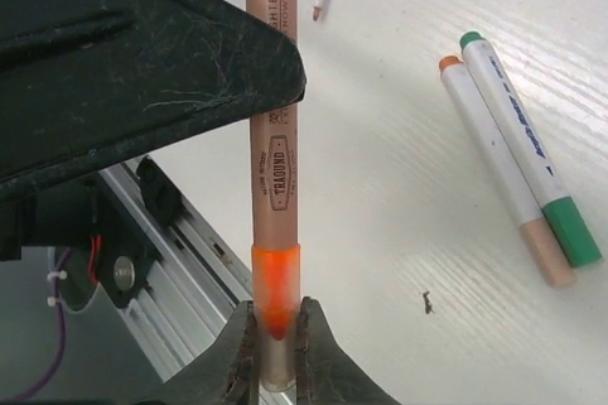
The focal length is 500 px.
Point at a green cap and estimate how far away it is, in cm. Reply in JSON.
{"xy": [563, 215], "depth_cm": 21.2}
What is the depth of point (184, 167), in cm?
37.7
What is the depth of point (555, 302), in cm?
22.1
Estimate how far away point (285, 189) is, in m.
0.114
